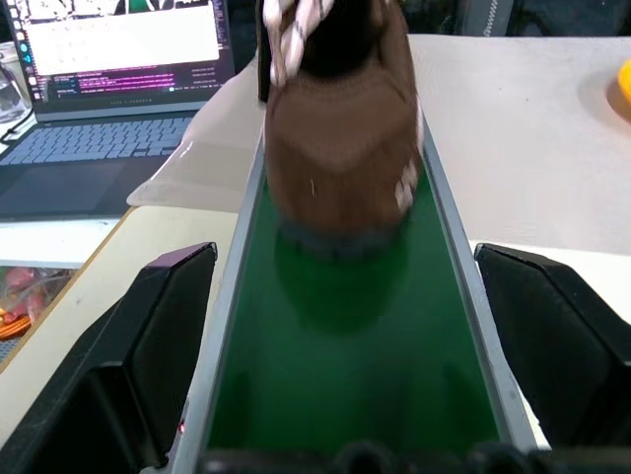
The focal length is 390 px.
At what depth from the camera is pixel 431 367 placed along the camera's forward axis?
11.2 cm

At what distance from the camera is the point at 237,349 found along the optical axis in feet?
0.389

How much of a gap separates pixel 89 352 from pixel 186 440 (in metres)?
0.051

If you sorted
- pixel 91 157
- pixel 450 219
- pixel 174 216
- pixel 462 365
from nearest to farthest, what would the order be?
pixel 462 365 < pixel 450 219 < pixel 174 216 < pixel 91 157

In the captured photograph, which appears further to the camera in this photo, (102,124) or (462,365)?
(102,124)

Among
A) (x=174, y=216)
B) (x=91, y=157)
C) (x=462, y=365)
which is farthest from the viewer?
(x=91, y=157)

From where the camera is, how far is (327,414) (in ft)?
0.345

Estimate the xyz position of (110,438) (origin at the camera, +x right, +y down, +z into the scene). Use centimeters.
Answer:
(-3.2, 3.2, 6.0)

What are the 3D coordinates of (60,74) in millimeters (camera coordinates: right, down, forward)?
(-359, -229, 542)

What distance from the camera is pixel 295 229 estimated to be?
14.6 cm

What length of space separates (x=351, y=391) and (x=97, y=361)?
71 mm

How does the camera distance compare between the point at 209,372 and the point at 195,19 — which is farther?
the point at 195,19

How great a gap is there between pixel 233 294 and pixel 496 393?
0.084 m

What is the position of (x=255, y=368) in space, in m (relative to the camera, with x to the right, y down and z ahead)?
(-0.018, 0.039, 0.115)

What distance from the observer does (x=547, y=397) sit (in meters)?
0.074

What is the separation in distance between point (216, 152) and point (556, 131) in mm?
275

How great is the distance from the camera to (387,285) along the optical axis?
0.134m

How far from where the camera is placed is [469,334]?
0.119 m

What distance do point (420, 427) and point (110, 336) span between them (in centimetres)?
7.9

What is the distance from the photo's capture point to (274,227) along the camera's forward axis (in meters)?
0.154

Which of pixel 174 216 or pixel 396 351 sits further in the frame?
pixel 174 216

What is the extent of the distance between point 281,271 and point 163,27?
0.509 metres

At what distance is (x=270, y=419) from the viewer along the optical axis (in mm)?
104
